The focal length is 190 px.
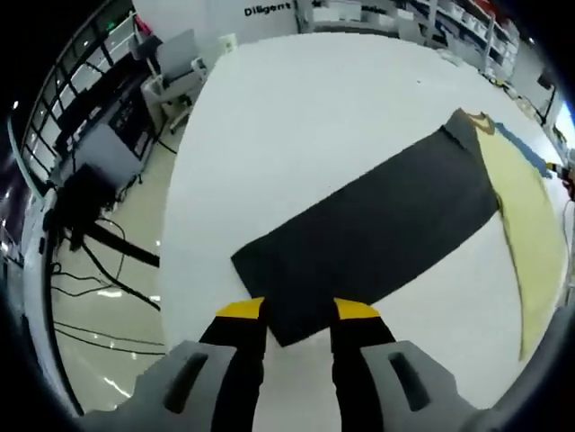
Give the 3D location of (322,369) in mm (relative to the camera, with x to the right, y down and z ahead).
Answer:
(25, 121, 113)

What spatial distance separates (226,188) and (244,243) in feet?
0.225

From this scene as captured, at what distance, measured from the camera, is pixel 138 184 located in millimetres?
1475

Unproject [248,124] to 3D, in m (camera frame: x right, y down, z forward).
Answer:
(-0.061, -0.128, 0.245)

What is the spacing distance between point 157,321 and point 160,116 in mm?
2125

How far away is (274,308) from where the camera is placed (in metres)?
0.140

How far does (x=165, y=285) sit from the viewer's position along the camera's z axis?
0.519 feet

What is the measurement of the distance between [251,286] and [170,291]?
0.093 meters

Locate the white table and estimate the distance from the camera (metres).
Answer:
(296, 117), 0.237 metres

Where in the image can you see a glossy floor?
(99, 306)

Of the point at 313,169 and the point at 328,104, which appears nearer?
the point at 313,169

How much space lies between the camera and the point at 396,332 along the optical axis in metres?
0.116

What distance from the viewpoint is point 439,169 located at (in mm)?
173

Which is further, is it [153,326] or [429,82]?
[153,326]

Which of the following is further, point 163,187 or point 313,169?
point 163,187

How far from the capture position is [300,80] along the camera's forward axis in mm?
293

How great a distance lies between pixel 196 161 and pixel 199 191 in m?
0.055

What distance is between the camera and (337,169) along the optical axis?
19.1 cm

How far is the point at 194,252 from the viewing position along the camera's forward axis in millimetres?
172
